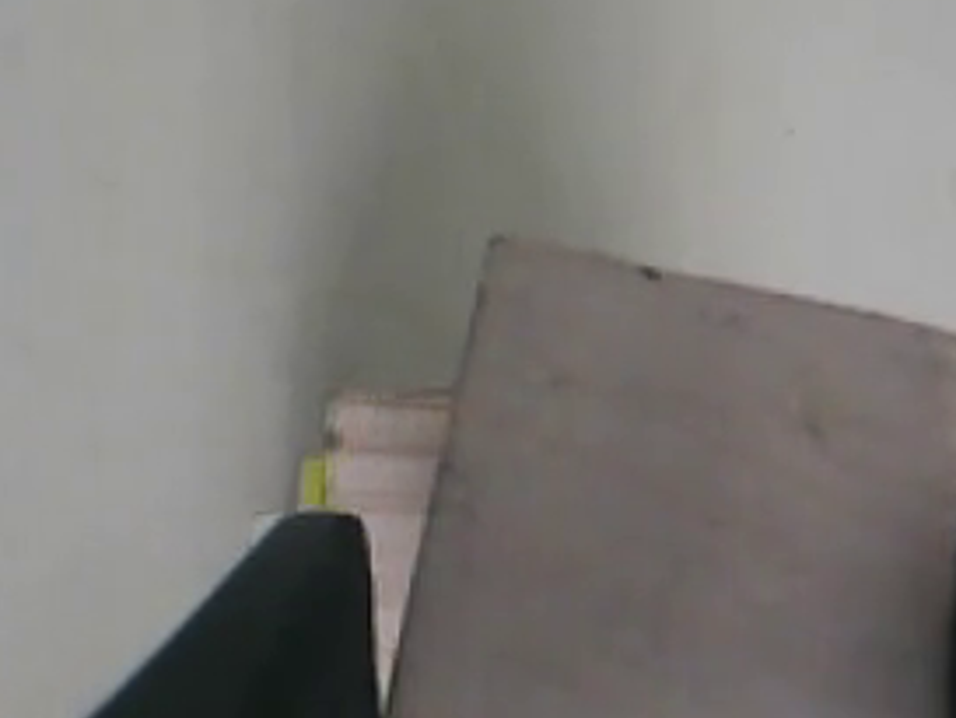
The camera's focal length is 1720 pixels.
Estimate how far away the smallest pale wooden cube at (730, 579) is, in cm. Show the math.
Actual size ≈ 3.5 cm
Edge pixels: (429, 524), (946, 619)
Size in the image = √((946 − 429)² + (619 − 524)²) = 526 px
Depth = focal length × actual size ÷ size in the image = 1720 × 3.5 ÷ 526 = 11.4 cm
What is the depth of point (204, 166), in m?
0.398
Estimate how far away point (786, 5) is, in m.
0.440
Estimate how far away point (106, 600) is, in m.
0.352
